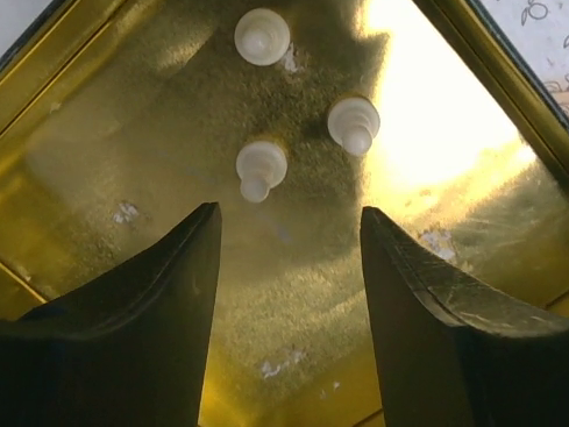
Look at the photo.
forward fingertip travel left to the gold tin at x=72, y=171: 0.8 inches
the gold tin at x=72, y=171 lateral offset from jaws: left 2.9 inches
